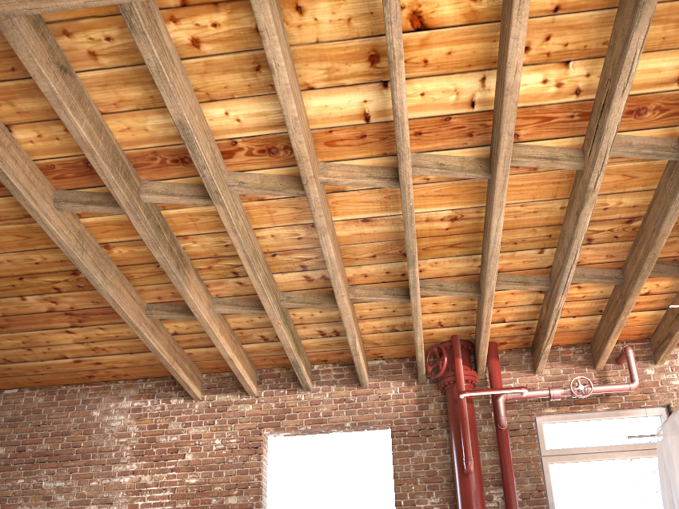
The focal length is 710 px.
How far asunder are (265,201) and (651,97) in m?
2.51

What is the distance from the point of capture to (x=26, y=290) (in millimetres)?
5870

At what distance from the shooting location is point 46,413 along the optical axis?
748 cm

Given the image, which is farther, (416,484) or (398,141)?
(416,484)

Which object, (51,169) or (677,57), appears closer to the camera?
(677,57)

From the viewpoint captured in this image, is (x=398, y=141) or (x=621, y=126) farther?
(x=621, y=126)

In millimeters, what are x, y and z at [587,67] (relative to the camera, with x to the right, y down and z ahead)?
(1364, -1028, 3959)

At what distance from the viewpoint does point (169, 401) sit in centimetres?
735

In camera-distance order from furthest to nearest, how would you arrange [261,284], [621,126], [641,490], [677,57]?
1. [641,490]
2. [261,284]
3. [621,126]
4. [677,57]

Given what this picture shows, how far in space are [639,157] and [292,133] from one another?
2182 millimetres

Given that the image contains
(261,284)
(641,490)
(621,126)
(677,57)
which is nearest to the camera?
(677,57)

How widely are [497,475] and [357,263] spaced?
260 centimetres

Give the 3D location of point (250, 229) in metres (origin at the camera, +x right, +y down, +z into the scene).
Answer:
(-0.64, -0.17, 5.12)

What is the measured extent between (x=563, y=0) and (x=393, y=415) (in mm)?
4460

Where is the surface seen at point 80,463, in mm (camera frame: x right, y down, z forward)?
(-2654, 2143, 7154)

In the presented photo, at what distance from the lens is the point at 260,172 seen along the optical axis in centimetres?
466

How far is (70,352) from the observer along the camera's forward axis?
6911mm

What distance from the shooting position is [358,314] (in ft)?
20.9

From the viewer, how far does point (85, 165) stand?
456cm

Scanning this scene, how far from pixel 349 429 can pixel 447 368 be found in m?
1.19

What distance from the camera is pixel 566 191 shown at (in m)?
4.90

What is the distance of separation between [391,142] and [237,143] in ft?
3.12

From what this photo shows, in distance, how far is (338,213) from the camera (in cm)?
506
